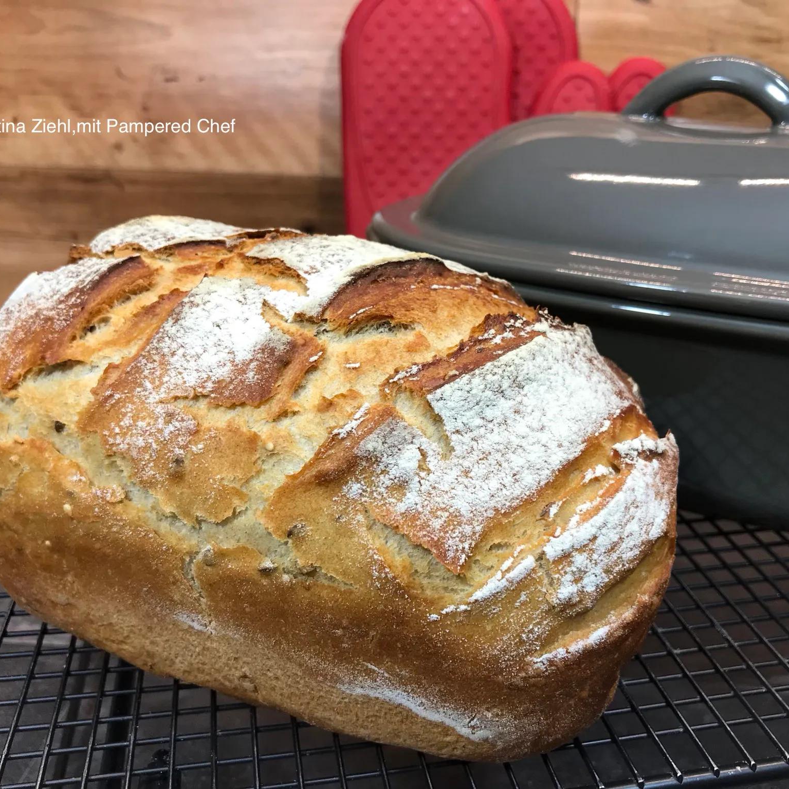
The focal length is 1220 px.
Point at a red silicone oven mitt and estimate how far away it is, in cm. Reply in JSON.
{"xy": [575, 91], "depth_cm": 67.4}
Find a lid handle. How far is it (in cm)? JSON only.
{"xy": [727, 82], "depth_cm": 56.2}
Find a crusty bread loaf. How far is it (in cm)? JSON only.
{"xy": [321, 480], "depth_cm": 43.2}
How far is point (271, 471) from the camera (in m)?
0.442
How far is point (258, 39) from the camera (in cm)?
71.0
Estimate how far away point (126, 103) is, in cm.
71.7
